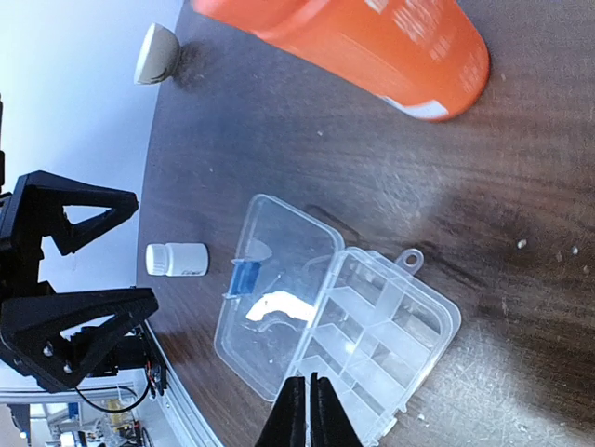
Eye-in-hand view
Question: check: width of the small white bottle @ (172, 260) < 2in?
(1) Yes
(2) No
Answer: 1

